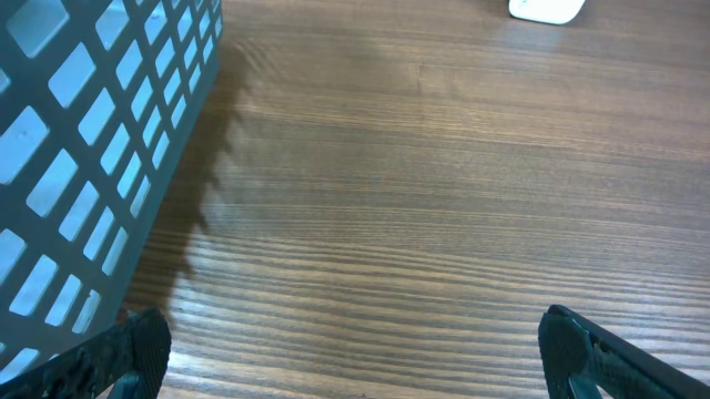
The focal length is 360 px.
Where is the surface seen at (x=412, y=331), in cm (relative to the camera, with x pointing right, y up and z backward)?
(3.7, -8.9, -24.1)

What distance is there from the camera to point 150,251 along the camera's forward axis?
0.252 metres

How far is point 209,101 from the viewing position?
33.1 centimetres

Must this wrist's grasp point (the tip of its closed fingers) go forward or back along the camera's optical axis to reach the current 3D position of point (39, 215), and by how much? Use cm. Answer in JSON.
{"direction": "forward", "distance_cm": 3.7}

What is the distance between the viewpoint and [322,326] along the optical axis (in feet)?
0.778

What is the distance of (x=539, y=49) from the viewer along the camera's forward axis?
430 millimetres

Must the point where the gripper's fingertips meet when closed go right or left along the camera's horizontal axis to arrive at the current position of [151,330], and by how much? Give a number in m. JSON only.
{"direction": "left", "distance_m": 0.049}

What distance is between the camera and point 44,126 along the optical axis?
0.128m

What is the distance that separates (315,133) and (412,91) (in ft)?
0.376

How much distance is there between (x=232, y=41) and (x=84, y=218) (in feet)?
0.930

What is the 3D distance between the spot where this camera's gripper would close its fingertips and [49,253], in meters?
0.129

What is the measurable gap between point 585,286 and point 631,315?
0.118 ft

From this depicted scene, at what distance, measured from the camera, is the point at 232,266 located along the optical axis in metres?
0.252

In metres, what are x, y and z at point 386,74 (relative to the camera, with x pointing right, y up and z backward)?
(0.031, 0.131, -0.376)

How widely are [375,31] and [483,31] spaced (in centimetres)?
13.5

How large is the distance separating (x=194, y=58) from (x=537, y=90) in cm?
33.9

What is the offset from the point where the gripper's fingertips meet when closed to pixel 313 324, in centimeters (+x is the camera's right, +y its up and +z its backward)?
(-2.8, -4.8, -14.2)

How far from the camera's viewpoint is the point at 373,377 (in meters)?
0.224

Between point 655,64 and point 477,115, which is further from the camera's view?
point 655,64

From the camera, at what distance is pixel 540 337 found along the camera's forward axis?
93mm

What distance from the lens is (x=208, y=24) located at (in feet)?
0.931

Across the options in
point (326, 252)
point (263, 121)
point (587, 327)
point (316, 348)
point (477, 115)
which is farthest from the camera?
point (477, 115)

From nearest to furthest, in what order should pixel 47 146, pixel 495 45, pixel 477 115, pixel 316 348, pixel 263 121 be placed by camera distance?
pixel 47 146, pixel 316 348, pixel 263 121, pixel 477 115, pixel 495 45

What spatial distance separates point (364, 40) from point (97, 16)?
0.301 meters

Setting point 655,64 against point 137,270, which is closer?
point 137,270

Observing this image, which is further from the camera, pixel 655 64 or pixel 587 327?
pixel 655 64

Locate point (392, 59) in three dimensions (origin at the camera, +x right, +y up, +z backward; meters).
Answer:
(0.038, 0.153, -0.390)
